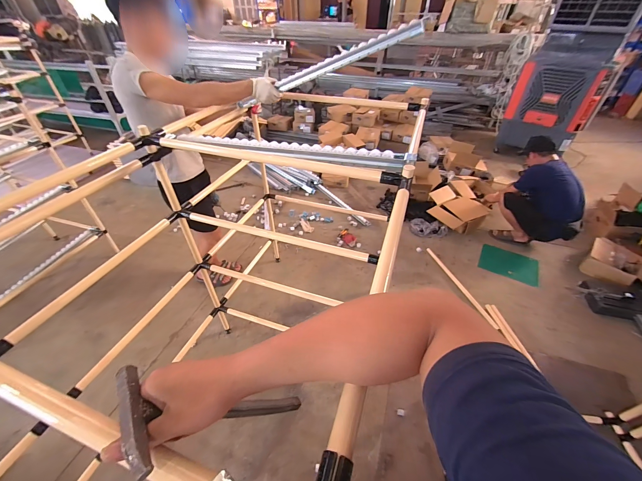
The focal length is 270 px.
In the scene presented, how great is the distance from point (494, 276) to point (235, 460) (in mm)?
2014

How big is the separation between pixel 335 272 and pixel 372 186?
3.739 ft

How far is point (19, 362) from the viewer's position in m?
1.51

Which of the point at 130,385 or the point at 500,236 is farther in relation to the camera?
the point at 500,236

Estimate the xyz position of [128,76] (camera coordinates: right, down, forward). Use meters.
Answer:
(-0.769, -0.656, 1.080)

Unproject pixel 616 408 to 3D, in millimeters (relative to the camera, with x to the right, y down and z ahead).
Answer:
(1465, 834, 1345)

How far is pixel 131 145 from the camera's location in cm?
85.6

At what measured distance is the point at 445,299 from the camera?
1.027 feet

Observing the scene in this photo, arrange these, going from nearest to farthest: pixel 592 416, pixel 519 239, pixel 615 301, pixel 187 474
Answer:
1. pixel 187 474
2. pixel 592 416
3. pixel 615 301
4. pixel 519 239

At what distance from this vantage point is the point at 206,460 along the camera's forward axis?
1278 mm

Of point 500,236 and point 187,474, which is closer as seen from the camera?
point 187,474

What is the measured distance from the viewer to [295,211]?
2.60 meters

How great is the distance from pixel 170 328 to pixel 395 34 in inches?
75.47

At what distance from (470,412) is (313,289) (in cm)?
156.8

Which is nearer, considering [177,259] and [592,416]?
[592,416]

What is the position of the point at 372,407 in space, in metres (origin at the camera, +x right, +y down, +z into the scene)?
(0.256, 0.832, 1.344)

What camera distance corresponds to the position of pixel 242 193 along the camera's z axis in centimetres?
278.5

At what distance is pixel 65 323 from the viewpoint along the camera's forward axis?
1751 mm

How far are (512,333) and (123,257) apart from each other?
203.9cm

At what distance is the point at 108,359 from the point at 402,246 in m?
1.97

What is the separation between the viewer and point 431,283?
2.10m

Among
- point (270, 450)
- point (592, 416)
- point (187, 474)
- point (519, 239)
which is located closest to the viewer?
point (187, 474)

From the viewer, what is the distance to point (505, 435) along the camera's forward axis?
18.8 cm
